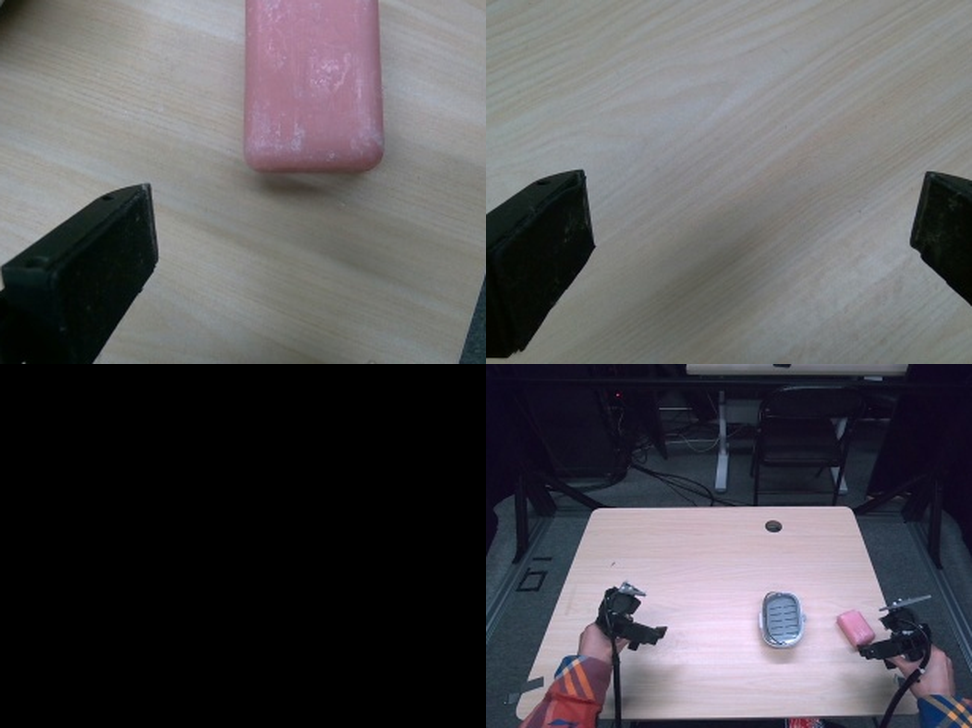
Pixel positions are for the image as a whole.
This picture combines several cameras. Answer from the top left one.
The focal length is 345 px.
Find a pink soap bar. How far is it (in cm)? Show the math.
Location: (313, 75)
Edge pixels: (245, 78), (380, 78)
Size in pixels = 380 − 245 = 135 px
Real size ≈ 5.0 cm
Distance = focal length × real size / size in pixels = 345 × 5.0 / 135 = 12.8 cm
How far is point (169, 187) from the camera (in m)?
0.153
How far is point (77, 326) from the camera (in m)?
0.061
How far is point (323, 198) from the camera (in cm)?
15.0
